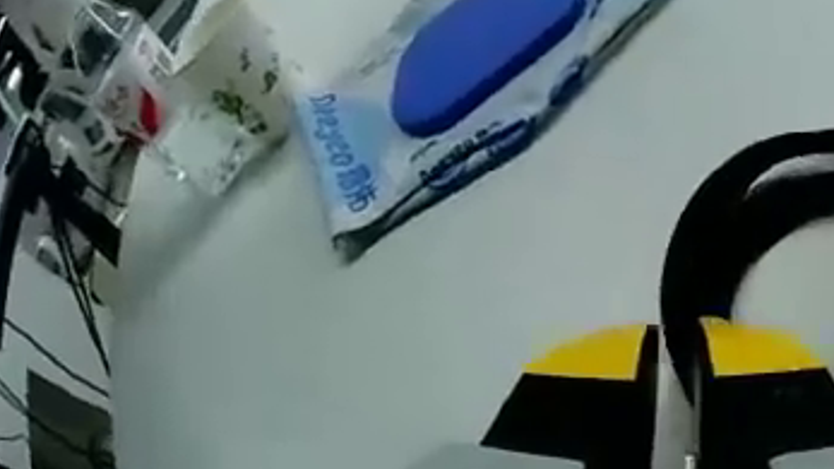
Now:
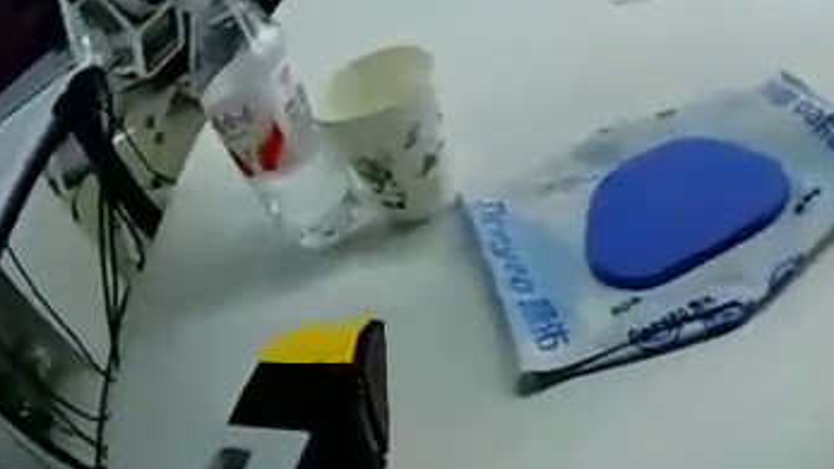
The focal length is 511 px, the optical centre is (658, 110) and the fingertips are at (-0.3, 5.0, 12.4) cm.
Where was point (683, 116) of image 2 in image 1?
out of view
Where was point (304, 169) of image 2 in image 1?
[178, 122]
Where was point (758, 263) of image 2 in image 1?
[548, 77]
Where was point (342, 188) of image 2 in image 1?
[228, 134]
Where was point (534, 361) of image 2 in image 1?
[344, 223]
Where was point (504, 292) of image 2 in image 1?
[323, 168]
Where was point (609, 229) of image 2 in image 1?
[410, 85]
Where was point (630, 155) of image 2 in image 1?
[436, 12]
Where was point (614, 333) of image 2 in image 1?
[411, 178]
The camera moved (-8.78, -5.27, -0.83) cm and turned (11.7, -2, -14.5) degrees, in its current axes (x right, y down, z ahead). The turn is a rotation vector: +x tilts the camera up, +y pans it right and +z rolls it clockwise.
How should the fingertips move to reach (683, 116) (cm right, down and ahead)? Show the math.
In image 1: out of view, so can't triangulate
Estimated depth ≈ 30.3 cm
Right of the camera = (x − centre x) × depth ÷ focal length = (683 − 658) × 30.3 ÷ 511 = 1.5 cm
Down from the camera = (y − centre y) × depth ÷ focal length = (116 − 110) × 30.3 ÷ 511 = 0.4 cm
From the fingertips = (right, down, depth) − fingertips = (1.5, 0.4, 30.3) − (-0.3, 5.0, 12.4) = (1.8, -4.6, 17.9) cm
Is that point where the fingertips would close? no
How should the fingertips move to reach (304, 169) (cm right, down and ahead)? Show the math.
In image 1: (178, 122)
Lens distortion: too large to triangulate
Estimated depth ≈ 21.9 cm
Right of the camera ≈ -18.6 cm
Down from the camera ≈ 3.1 cm
From the fingertips = (right, down, depth) − fingertips = (-18.6, 3.1, 21.9) − (-0.3, 5.0, 12.4) = (-18.3, -1.9, 9.5) cm
Is that point where the fingertips would close? no
